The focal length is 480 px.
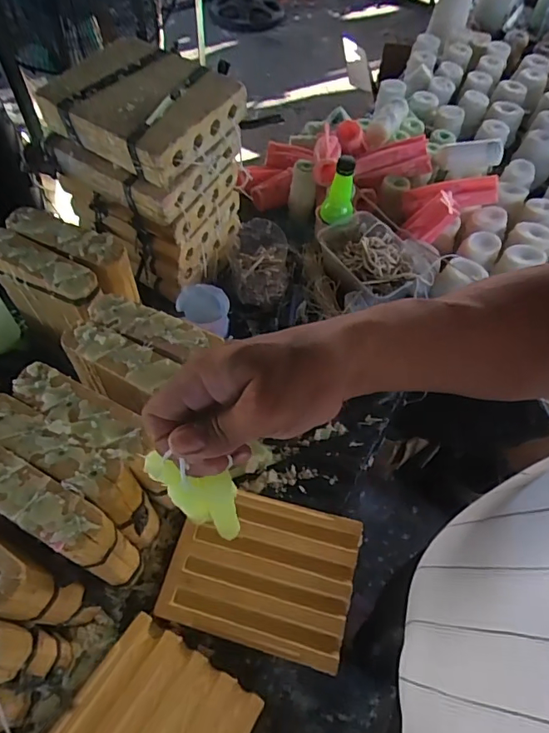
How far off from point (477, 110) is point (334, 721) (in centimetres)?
146.7

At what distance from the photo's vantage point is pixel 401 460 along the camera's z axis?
4.492ft

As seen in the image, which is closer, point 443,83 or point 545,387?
point 545,387

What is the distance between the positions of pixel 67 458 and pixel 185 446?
23.2cm

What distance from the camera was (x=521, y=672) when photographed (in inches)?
8.98

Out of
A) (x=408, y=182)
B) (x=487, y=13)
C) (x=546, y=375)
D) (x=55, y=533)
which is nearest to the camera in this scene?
(x=546, y=375)

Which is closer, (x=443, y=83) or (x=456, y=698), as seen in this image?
(x=456, y=698)

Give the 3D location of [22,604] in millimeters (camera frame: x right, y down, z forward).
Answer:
(-209, 196, 401)

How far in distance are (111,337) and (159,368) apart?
0.229 feet

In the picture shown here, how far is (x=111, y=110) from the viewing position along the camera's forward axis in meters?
0.64

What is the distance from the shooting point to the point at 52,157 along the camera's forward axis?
700 millimetres

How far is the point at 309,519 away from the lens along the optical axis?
60.9cm

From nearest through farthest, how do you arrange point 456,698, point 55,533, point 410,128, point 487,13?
point 456,698 → point 55,533 → point 410,128 → point 487,13

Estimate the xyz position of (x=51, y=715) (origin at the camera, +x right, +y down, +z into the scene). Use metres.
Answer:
(-0.232, 0.363, 0.505)

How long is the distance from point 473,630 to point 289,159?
100.8 centimetres

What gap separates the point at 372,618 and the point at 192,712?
2.967ft

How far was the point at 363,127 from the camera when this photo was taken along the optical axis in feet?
3.24

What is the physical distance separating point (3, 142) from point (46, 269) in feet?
5.15

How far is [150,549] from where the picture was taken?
23.69 inches

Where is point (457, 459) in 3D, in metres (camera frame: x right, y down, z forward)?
(0.462, 0.234, 1.219)

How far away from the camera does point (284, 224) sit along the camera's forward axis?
3.292ft

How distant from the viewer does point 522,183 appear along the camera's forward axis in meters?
0.93

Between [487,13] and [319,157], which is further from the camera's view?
[487,13]
